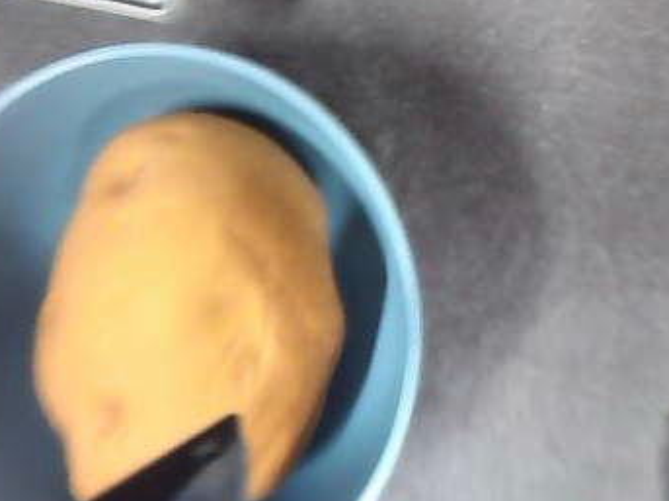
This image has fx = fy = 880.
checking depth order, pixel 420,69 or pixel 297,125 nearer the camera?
pixel 297,125

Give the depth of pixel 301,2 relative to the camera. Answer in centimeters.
24.3 cm

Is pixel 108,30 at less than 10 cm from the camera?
no

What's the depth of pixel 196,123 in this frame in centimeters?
20.4 cm

